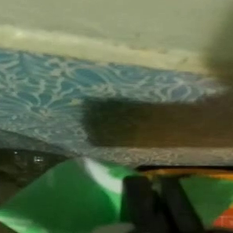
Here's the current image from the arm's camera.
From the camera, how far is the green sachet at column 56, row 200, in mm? 181 millimetres
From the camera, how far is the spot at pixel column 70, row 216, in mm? 179 millimetres
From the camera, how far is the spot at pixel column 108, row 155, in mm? 305 millimetres
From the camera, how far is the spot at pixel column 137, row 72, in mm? 176 millimetres
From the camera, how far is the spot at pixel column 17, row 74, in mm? 186 millimetres
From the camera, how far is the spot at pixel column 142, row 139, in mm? 263 millimetres
